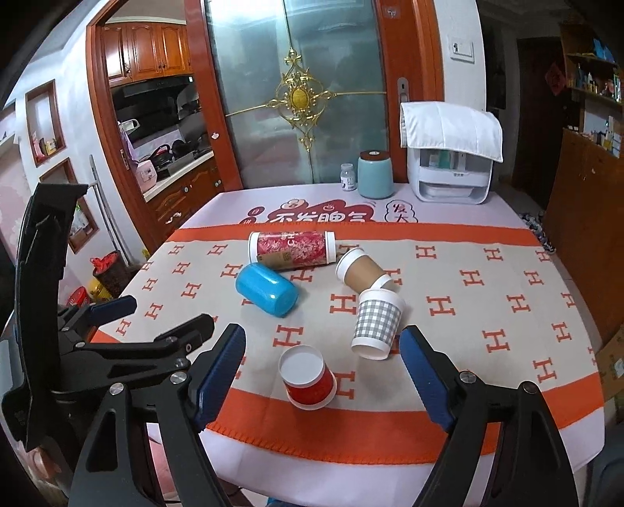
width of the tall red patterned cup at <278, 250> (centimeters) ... 7
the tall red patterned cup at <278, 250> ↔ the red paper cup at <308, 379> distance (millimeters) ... 275
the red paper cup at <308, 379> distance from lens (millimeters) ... 250
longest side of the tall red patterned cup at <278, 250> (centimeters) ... 17
